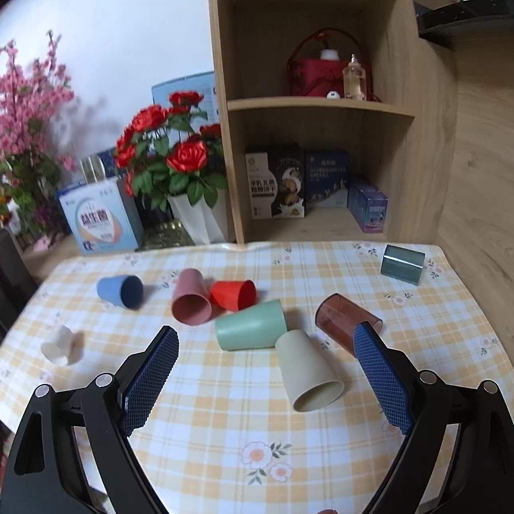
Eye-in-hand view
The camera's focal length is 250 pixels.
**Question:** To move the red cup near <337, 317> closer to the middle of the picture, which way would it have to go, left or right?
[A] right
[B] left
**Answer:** B

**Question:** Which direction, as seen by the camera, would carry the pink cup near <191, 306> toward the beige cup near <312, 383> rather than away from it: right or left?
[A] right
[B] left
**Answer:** A

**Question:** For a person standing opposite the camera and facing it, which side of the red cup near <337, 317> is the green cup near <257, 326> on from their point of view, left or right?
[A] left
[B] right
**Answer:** B

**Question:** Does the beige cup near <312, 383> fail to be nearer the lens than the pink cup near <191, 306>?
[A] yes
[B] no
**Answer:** B

